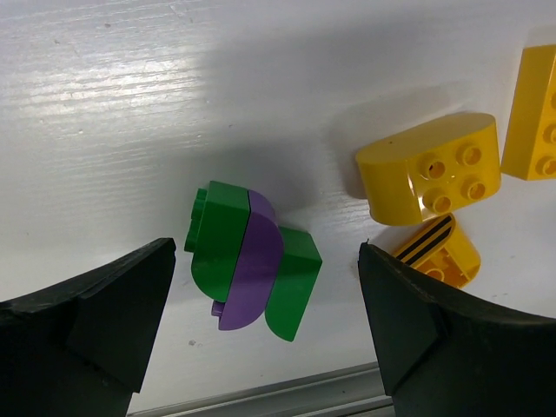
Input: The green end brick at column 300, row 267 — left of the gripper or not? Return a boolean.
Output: False
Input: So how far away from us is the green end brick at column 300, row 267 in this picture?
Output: Maybe 15.8 cm.
